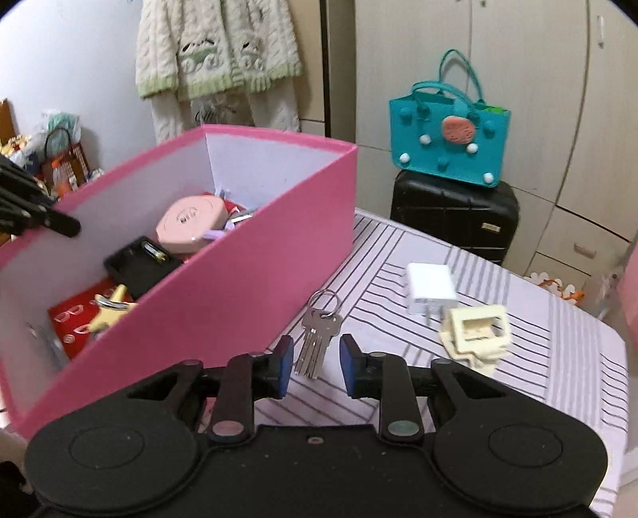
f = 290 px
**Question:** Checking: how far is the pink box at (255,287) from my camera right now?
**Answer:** 0.178 meters.

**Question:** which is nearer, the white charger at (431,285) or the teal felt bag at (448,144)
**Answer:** The white charger.

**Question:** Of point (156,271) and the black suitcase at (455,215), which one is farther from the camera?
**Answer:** The black suitcase at (455,215).

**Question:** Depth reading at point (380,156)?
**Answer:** 0.952 meters.

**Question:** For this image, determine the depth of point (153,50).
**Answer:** 0.581 meters.

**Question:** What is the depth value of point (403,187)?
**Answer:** 0.741 meters.

